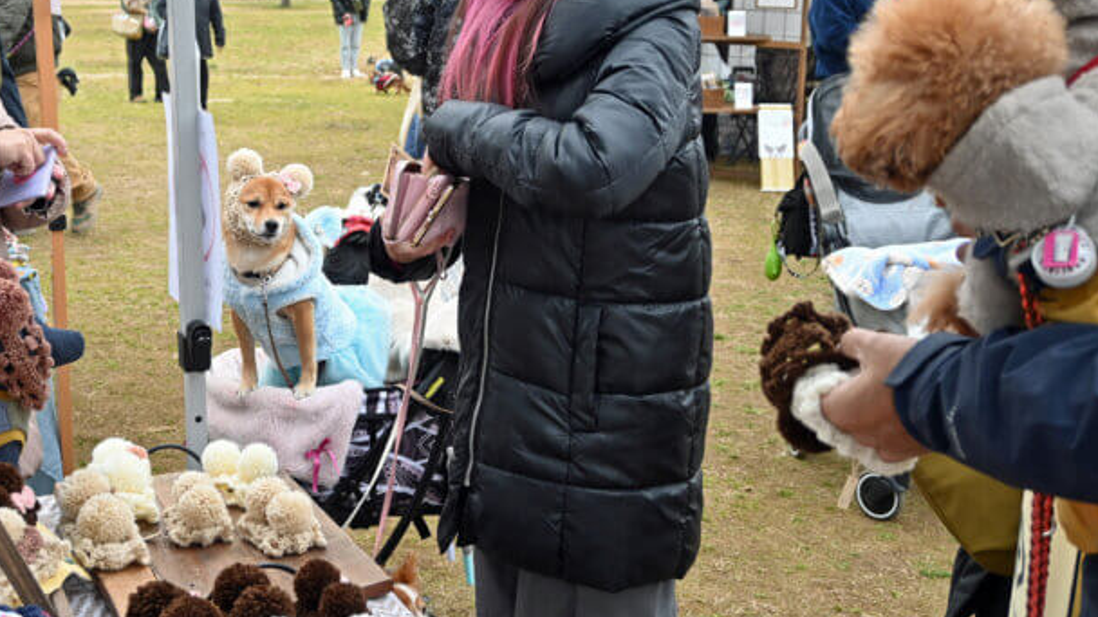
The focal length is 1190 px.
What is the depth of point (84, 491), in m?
2.07
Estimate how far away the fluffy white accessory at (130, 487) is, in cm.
212.9
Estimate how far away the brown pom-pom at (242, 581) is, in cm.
178.6
